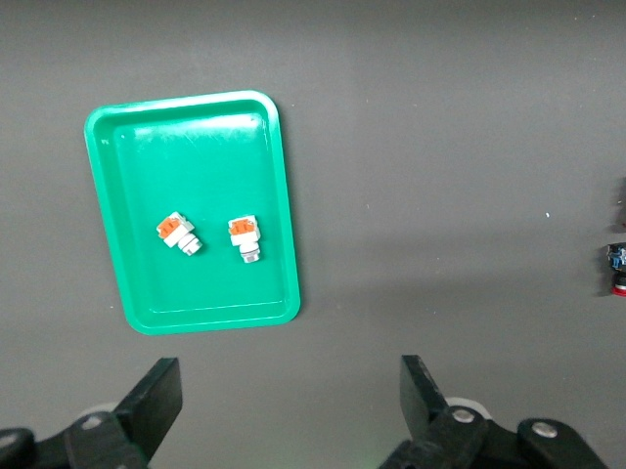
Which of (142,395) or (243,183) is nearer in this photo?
(142,395)

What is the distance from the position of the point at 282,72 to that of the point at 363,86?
4.42 inches

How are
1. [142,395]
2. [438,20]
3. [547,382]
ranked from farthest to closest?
[547,382], [438,20], [142,395]

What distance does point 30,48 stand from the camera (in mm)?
513

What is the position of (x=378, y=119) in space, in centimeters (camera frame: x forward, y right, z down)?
(52.6, 8.6, -16.6)

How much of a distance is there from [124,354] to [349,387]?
14.61 inches

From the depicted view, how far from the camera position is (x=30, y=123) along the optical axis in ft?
1.76

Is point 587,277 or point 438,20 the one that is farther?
point 587,277

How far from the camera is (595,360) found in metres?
0.60

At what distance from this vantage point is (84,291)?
591mm

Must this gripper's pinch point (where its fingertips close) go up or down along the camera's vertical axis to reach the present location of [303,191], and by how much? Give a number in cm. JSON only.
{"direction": "up", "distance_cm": 13.1}

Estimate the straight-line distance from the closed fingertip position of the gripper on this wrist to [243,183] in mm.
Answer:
420

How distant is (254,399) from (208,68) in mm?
514

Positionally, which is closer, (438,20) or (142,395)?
(142,395)

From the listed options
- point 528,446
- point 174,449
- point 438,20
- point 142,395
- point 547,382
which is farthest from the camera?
point 174,449

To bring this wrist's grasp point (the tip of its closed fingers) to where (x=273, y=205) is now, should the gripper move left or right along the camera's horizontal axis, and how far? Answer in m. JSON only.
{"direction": "left", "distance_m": 0.052}

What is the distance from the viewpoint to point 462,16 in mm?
495

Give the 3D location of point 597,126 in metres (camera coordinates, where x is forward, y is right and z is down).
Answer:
(0.522, 0.391, -0.156)

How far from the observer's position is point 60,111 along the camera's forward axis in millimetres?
531

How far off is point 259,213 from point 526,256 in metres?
0.40

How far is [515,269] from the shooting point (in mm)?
569

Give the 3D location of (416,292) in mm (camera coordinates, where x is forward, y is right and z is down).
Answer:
(581, 153, 83)

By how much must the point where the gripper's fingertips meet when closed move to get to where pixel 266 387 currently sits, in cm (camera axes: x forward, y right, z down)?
(45.8, -7.1, 18.3)

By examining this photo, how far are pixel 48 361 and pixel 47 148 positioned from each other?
34.5 cm

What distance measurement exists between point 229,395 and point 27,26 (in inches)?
23.97

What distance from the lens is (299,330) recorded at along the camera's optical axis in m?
0.60

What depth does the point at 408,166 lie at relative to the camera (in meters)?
0.54
